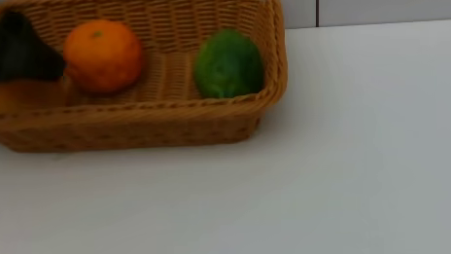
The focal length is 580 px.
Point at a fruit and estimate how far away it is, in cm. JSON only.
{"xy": [102, 51], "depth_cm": 54.5}
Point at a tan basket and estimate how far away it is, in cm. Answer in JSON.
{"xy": [162, 111], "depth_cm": 47.5}
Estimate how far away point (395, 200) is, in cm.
48.4
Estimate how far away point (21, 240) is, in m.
0.472
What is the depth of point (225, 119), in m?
0.495
